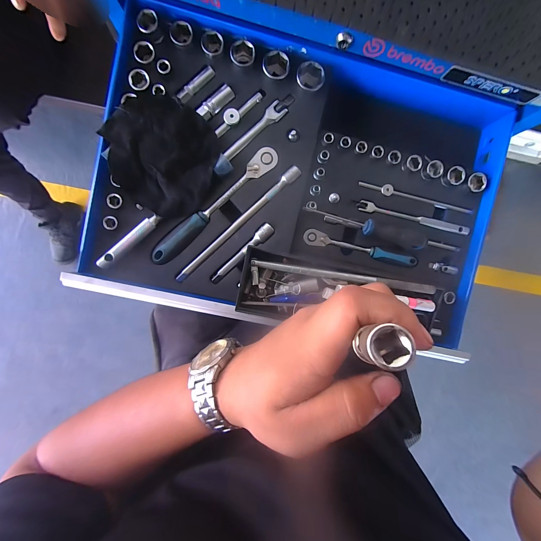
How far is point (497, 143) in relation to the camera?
38.5cm

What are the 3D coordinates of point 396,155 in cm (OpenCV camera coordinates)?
(19.4, -17.8, 37.0)

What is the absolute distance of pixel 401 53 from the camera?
12.10 inches

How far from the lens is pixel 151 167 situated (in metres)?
0.338

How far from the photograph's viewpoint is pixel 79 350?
1248mm

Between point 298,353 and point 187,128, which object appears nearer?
point 298,353

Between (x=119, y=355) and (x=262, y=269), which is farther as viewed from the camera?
(x=119, y=355)

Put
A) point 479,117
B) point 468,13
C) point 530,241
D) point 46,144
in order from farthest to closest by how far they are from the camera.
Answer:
1. point 530,241
2. point 46,144
3. point 479,117
4. point 468,13

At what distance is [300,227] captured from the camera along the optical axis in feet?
1.221

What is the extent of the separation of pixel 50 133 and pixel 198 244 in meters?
1.242

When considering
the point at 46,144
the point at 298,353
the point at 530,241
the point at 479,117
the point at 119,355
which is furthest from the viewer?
the point at 530,241

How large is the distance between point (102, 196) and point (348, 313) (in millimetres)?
371

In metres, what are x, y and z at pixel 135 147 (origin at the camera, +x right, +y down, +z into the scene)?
(-0.185, -0.169, 0.328)

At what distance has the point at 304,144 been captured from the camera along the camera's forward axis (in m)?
0.367

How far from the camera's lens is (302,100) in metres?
0.360

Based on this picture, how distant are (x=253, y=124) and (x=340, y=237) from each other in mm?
215

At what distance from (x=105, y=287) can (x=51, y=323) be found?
126.8 centimetres

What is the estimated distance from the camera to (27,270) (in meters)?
1.163

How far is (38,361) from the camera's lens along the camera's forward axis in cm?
123.3

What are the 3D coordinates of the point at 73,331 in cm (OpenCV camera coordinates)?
(-101.0, 31.3, 122.8)

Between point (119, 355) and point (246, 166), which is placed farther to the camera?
point (119, 355)

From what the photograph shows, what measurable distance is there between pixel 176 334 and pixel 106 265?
0.147m

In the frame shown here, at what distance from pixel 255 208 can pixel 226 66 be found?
0.207 meters
